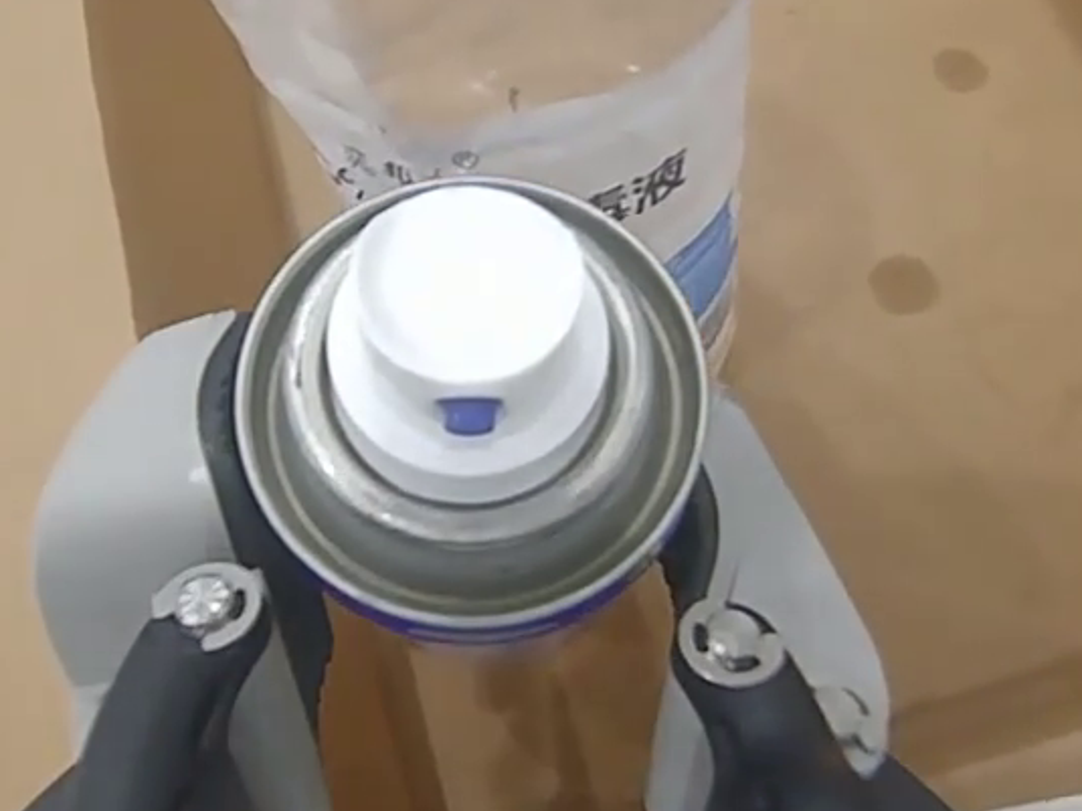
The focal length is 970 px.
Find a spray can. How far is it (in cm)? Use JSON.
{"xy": [472, 385], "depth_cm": 8.7}
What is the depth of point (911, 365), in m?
0.196
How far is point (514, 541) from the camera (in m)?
0.097
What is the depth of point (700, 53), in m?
0.108
